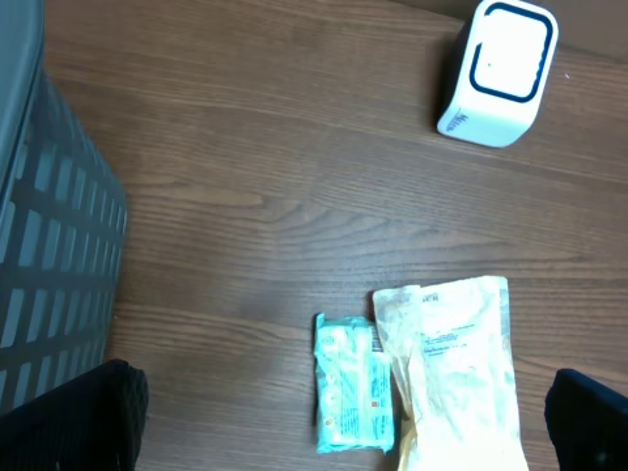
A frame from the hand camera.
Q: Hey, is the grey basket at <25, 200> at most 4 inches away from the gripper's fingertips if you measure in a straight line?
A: No.
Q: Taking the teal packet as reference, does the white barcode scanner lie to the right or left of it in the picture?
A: right
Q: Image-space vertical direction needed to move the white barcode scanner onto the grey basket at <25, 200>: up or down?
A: down
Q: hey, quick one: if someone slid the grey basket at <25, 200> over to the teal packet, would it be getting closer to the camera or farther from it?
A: farther
